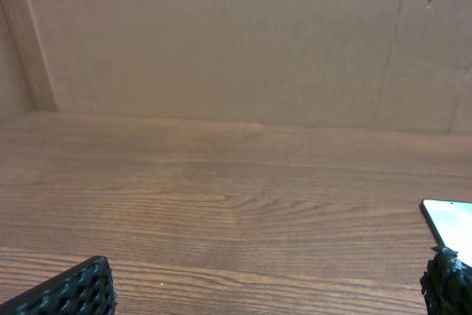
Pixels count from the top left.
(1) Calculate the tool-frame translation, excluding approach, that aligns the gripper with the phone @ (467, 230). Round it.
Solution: right by 23 centimetres, down by 15 centimetres
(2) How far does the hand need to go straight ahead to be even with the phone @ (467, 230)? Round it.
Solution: about 20 centimetres
